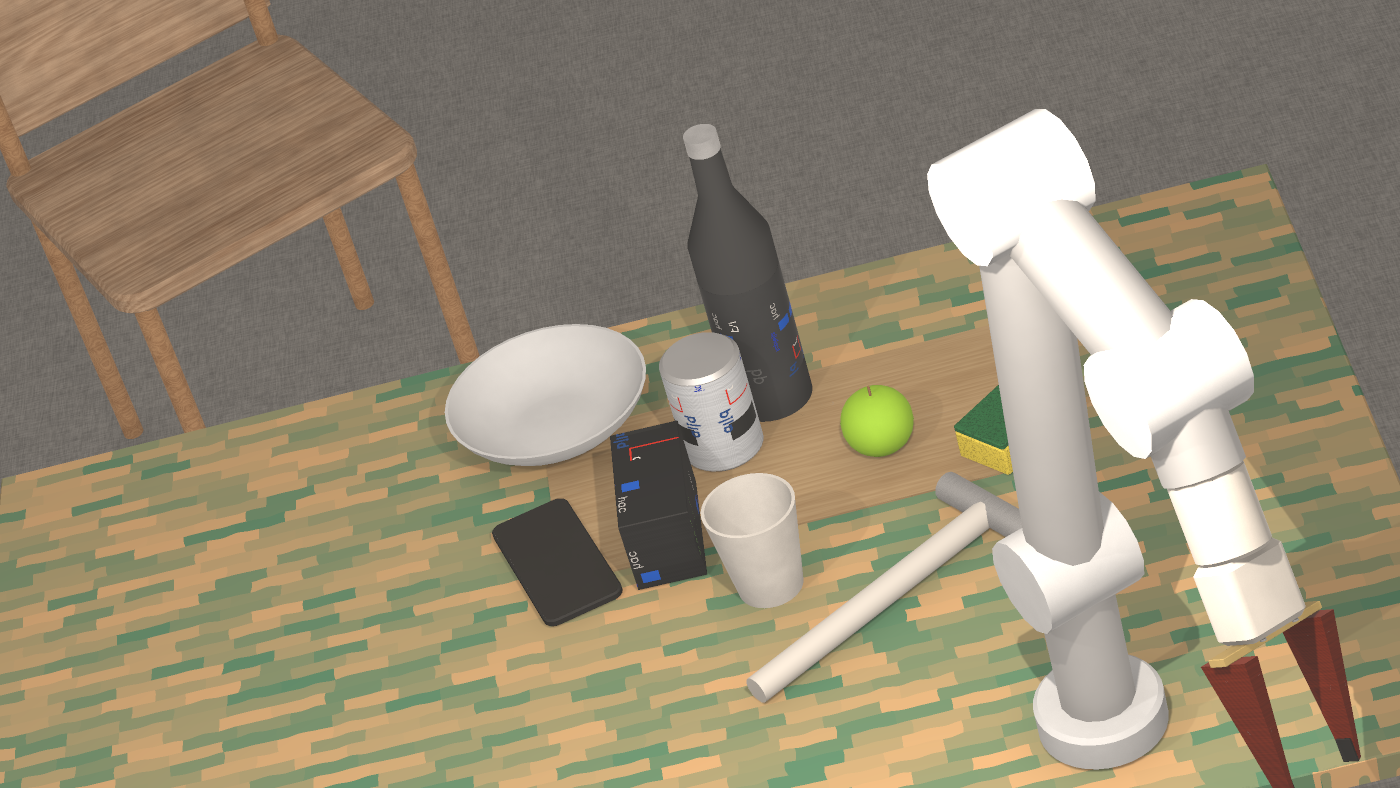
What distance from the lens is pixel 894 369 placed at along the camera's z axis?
320.6cm

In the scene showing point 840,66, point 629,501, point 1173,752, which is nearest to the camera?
point 1173,752

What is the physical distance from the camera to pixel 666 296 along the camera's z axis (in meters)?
4.817

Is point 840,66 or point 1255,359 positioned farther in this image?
point 840,66

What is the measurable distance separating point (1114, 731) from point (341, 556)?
31.62 inches

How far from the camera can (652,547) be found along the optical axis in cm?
301.9

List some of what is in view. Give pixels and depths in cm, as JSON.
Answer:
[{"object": "bottle", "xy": [744, 282], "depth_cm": 309.1}, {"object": "box", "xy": [657, 505], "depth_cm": 301.4}]

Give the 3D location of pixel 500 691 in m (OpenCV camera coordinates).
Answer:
(-0.172, 0.257, 2.991)

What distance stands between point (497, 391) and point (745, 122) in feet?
6.151

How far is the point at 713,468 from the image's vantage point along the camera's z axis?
3.143m

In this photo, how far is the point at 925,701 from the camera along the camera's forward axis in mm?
2862

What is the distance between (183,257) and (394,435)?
1.100m

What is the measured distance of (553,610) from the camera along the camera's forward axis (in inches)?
119.74

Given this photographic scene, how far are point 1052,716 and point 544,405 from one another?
71.3cm

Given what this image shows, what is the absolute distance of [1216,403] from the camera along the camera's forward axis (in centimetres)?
238.5

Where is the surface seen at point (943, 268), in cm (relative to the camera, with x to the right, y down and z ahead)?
(23.3, -12.0, 331.2)

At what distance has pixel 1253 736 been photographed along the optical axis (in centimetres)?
241.7

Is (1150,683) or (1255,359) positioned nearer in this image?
(1150,683)
